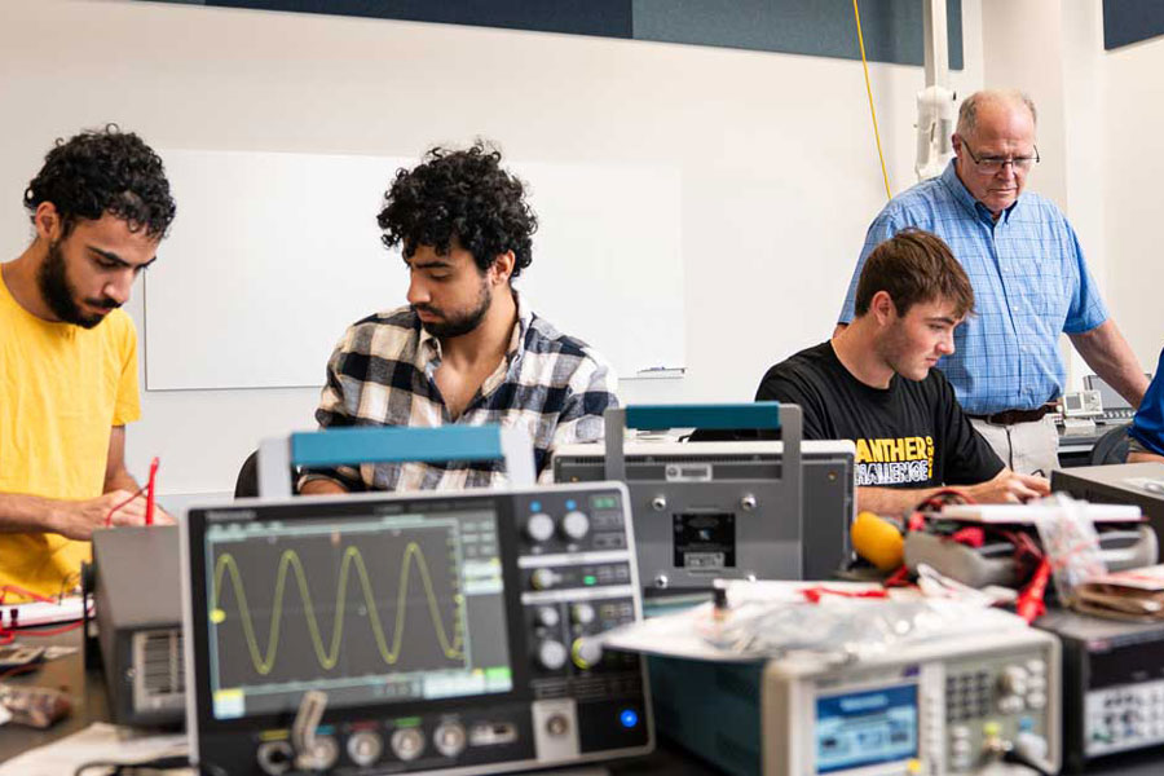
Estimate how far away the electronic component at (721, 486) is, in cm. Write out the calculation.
Endpoints: (553, 480), (853, 467)
Real size ~ 35.4 cm
Size in the image = sqrt((853 - 553)**2 + (480 - 467)**2) = 300 px
Focal length ~ 1120 px
Distance = focal length * real size / size in the image = 1120 * 35.4 / 300 = 132.2 cm
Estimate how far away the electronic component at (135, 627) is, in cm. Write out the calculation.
Endpoints: (134, 527), (140, 729)
Real size ~ 18.2 cm
Size in the image = sqrt((140 - 134)**2 + (729 - 527)**2) = 202 px
Distance = focal length * real size / size in the image = 1120 * 18.2 / 202 = 100.9 cm
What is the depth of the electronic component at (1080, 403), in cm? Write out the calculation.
Endpoints: (1061, 403), (1102, 403)
Real size ~ 15.0 cm
Size in the image = 1102 - 1061 = 41 px
Distance = focal length * real size / size in the image = 1120 * 15.0 / 41 = 409.8 cm
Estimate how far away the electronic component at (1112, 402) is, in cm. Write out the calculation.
Endpoints: (1082, 378), (1130, 421)
Real size ~ 24.9 cm
Size in the image = sqrt((1130 - 1082)**2 + (421 - 378)**2) = 64 px
Distance = focal length * real size / size in the image = 1120 * 24.9 / 64 = 435.8 cm
